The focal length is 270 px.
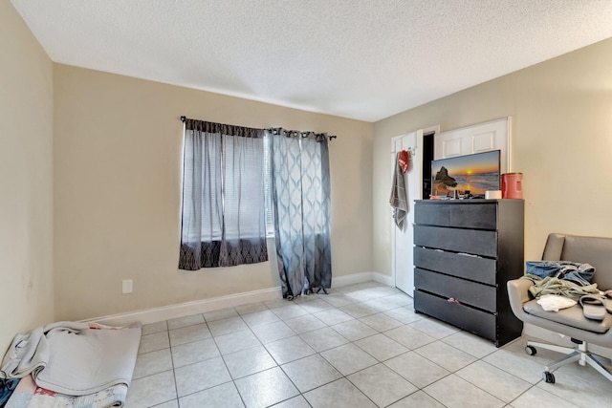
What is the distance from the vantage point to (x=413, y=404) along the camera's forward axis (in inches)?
64.6

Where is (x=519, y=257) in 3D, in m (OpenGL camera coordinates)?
(1.97, -0.49, -2.47)

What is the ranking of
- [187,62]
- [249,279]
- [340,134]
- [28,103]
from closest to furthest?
[28,103]
[187,62]
[249,279]
[340,134]

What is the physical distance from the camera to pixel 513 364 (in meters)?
2.03

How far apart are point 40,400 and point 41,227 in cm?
127

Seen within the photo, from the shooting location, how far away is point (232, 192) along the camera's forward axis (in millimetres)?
3143

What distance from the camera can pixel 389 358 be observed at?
2119mm

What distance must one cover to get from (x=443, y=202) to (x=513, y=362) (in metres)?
1.41

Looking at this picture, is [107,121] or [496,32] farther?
[107,121]

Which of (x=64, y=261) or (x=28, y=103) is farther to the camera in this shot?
(x=64, y=261)

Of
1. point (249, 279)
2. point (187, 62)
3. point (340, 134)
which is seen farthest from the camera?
point (340, 134)

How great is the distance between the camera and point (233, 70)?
255 centimetres

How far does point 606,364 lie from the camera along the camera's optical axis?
2.00 meters

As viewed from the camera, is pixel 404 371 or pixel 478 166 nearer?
pixel 404 371

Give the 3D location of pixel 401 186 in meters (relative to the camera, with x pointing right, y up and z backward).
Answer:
(1.25, 0.23, -3.52)

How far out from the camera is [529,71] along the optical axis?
248 cm

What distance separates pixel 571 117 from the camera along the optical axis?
2.26 m

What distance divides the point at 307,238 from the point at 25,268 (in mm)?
2634

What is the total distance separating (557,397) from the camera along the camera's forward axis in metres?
1.68

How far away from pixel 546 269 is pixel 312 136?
110 inches

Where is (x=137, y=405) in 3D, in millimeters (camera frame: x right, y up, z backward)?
(-1037, -1239, -1646)

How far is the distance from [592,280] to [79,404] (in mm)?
3602

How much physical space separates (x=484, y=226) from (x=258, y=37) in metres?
2.44
